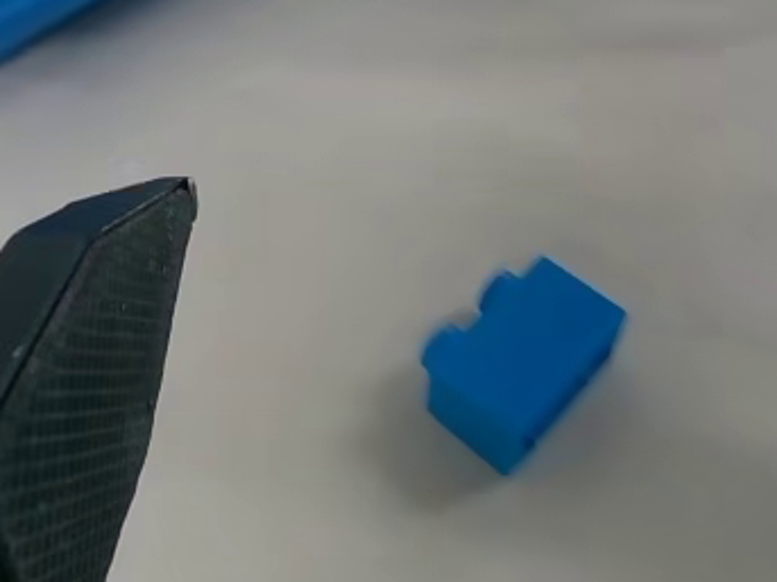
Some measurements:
* **the blue block located at x=508, y=372 major axis length (centimetres):** 3
* **width (the blue block located at x=508, y=372) (centimetres):** 2
